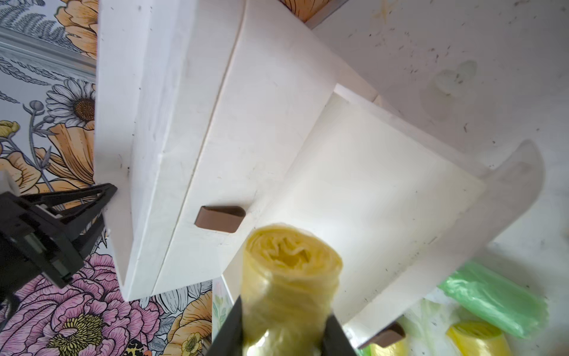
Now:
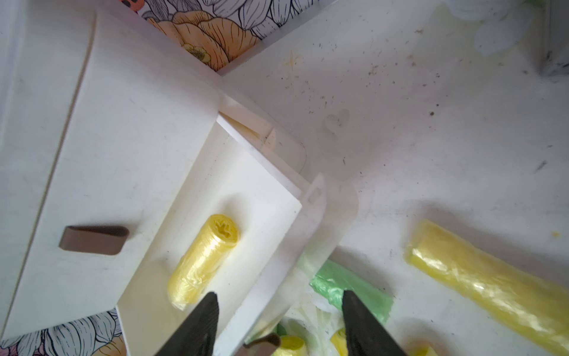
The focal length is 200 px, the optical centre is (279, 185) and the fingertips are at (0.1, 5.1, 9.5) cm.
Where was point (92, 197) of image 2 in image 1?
[223, 179]
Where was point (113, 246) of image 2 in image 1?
[234, 225]
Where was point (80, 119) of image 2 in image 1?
[226, 99]
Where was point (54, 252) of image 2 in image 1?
[191, 229]
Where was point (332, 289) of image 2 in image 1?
[455, 280]
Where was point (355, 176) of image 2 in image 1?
[484, 147]
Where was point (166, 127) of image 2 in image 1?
[290, 102]
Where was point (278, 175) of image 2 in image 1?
[440, 147]
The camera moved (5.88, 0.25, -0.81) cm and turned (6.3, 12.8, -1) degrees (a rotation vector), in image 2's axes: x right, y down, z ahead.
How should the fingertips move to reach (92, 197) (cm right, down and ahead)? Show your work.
In image 1: (223, 179)
Lens distortion: small
Corrected for the turn = (223, 179) rotated by (-6.3, -12.8, 1) degrees = (170, 200)
Parallax in x = 170 - 92 = 78 px
Pixels from centre = 170 - 279 = -109 px
Depth = (focal length × move right - pixels from centre × move ahead) / parallax = (200 × 5.88 - (-109) × (-0.81)) / 78 = (1176 - 88.29) / 78 = 1087.71 / 78 = 13.9 cm
Right of the camera = (x - centre x) × depth / focal length = (92 - 279) × 13.9 / 200 = -13.0 cm
Down from the camera = (y - centre y) × depth / focal length = (197 - 185) × 13.9 / 200 = 0.8 cm
Offset = (right, down, depth) - fingertips = (-13.0, 0.8, 13.9) - (0.1, 5.1, 9.5) = (-13.1, -4.3, 4.4) cm
Between the fingers? no
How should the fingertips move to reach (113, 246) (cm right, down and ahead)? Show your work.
In image 1: (234, 225)
Lens distortion: small
Corrected for the turn = (234, 225) rotated by (-6.3, -12.8, 1) degrees = (180, 252)
Parallax in x = 180 - 113 = 67 px
Pixels from centre = 180 - 279 = -99 px
Depth = (focal length × move right - pixels from centre × move ahead) / parallax = (200 × 5.88 - (-99) × (-0.81)) / 67 = (1176 - 80.19) / 67 = 1095.81 / 67 = 16.4 cm
Right of the camera ≈ -13.6 cm
Down from the camera ≈ 4.7 cm
Offset = (right, down, depth) - fingertips = (-13.6, 4.7, 16.4) - (0.1, 5.1, 9.5) = (-13.7, -0.4, 6.9) cm
Between the fingers? no
